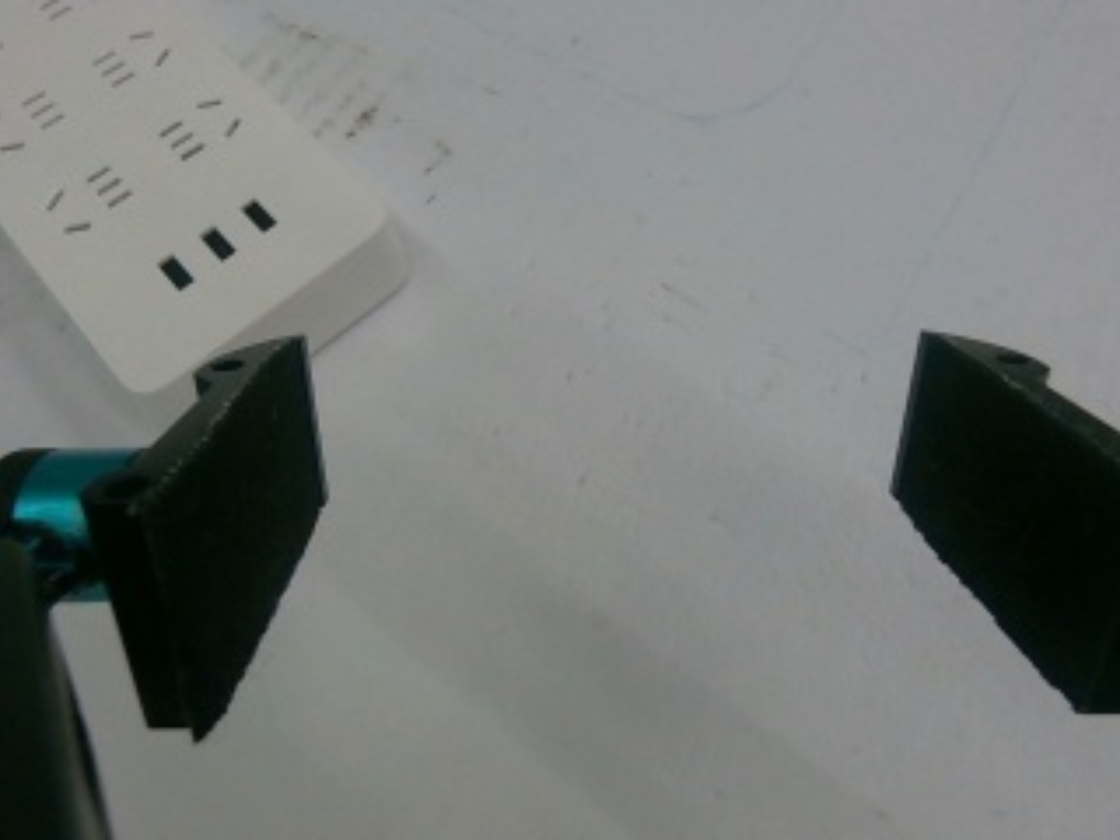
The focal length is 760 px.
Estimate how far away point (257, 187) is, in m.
0.217
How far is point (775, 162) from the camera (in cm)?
24.7
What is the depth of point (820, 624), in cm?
19.2
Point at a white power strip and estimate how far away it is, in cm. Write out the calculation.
Position in the image: (180, 211)
Endpoints: (8, 229), (227, 60)
Apparent span = √((227 − 8)² + (229 − 60)²) = 277 px
Actual span ≈ 8.2 cm
Depth = focal length × actual span ÷ apparent span = 760 × 8.2 ÷ 277 = 22.5 cm
